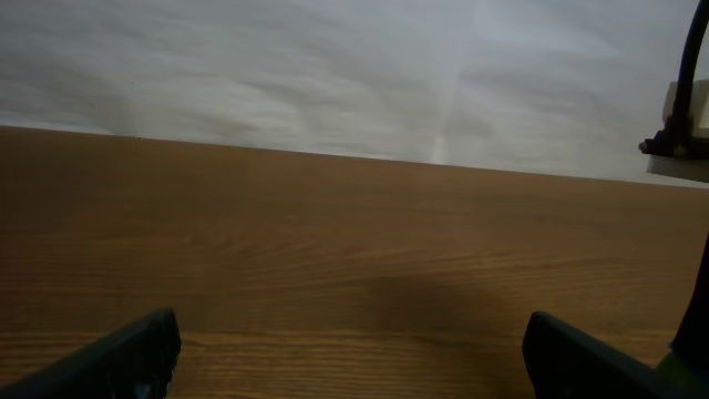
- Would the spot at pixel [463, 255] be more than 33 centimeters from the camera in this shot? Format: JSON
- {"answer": true}
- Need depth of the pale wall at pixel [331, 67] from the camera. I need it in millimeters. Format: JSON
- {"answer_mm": 583}
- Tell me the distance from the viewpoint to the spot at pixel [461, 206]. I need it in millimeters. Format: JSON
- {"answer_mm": 552}
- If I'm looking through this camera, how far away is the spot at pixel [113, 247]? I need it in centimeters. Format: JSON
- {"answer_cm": 37.1}
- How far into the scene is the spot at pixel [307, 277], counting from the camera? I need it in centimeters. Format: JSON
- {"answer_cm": 36.9}
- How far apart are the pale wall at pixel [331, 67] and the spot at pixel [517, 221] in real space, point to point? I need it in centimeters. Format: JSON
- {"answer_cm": 37.8}
